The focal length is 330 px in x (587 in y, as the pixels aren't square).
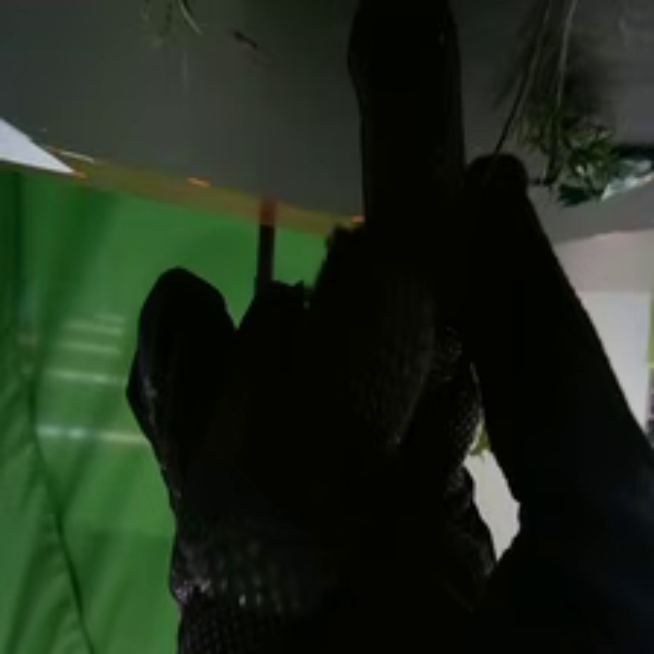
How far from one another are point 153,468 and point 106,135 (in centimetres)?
115.6

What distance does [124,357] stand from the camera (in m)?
1.15

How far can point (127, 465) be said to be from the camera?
118.0 centimetres

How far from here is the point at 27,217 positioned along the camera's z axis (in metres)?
1.10

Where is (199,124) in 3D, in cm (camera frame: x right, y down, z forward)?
(-7.6, -6.6, 19.2)

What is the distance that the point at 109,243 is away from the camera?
3.706 ft

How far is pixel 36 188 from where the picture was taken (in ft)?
3.63

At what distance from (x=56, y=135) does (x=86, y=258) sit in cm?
109.7

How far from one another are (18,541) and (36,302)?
0.47 metres

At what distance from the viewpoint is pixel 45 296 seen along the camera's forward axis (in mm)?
1111

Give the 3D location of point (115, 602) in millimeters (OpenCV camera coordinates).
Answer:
(-798, 582, 1213)

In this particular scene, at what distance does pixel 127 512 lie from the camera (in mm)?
1196

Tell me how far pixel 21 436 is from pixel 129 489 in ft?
1.15

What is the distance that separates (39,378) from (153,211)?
1.621ft

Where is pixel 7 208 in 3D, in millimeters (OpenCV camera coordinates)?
(-1064, -215, 1080)

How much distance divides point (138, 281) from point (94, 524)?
52.1cm

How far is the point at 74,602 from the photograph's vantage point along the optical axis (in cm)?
118.5

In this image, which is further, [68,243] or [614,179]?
[68,243]

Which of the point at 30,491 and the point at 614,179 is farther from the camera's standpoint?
the point at 30,491

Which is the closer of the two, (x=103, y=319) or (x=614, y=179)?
(x=614, y=179)

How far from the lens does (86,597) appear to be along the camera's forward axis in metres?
1.19
